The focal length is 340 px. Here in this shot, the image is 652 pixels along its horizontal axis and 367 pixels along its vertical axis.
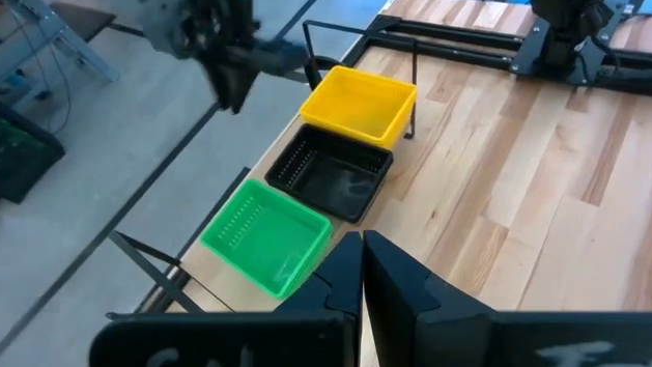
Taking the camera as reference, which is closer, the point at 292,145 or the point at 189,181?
the point at 292,145

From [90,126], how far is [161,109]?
0.576m

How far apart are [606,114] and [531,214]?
0.216 meters

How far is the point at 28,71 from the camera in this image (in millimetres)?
2815

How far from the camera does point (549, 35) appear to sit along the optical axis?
535 mm

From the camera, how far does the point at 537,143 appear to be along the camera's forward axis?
0.526 metres

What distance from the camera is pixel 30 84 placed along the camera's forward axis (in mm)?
2670

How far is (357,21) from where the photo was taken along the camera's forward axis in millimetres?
2256

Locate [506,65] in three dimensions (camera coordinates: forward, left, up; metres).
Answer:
(0.611, -0.330, 0.215)

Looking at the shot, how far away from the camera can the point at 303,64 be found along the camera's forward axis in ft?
1.128

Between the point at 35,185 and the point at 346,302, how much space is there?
2881 millimetres

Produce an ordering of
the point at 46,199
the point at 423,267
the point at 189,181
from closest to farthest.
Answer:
the point at 423,267, the point at 189,181, the point at 46,199

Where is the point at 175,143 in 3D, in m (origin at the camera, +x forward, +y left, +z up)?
(2.049, 0.915, 0.243)

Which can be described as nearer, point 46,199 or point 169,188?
point 169,188

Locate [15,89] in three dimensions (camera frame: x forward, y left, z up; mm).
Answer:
(2589, 2392, 721)

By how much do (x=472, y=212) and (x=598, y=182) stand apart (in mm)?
177

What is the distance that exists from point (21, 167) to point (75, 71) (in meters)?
1.112

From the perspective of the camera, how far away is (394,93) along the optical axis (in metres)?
0.523

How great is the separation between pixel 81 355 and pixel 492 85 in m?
1.872

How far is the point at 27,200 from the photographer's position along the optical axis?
214.7 cm

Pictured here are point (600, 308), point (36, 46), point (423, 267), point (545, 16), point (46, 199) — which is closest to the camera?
point (423, 267)

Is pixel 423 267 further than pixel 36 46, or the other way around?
pixel 36 46

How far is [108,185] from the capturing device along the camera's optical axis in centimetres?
201.7
